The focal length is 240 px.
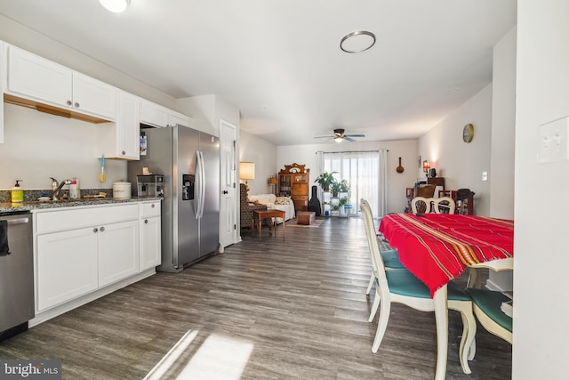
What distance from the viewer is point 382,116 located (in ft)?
17.1

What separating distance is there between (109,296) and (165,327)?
3.09 feet

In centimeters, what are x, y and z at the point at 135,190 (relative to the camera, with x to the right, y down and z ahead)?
(-191, 0, 310)

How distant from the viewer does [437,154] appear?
579cm

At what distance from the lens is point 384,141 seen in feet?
26.7

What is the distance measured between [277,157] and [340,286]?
711cm

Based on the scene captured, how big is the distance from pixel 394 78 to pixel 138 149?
3521 mm

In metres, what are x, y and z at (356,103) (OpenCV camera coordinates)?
(1.32, -1.57, 4.41)

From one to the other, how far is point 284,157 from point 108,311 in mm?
7674

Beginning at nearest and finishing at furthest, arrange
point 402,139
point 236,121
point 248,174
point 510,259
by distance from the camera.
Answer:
point 510,259
point 236,121
point 248,174
point 402,139

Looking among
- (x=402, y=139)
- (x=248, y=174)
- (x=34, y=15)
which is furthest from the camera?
(x=402, y=139)

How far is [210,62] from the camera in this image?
2.89 m

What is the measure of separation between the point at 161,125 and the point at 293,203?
5864 millimetres

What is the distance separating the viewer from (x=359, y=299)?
7.58 feet

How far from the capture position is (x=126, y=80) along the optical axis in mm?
3205

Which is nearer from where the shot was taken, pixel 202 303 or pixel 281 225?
pixel 202 303

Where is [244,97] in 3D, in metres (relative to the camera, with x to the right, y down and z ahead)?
(-0.66, -1.55, 4.04)

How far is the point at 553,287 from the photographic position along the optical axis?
717 mm

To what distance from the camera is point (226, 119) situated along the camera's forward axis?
4.25 meters

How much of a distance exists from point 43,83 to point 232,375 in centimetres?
275

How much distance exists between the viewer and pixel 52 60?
245 cm

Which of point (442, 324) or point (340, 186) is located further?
point (340, 186)

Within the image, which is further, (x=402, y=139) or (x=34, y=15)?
(x=402, y=139)
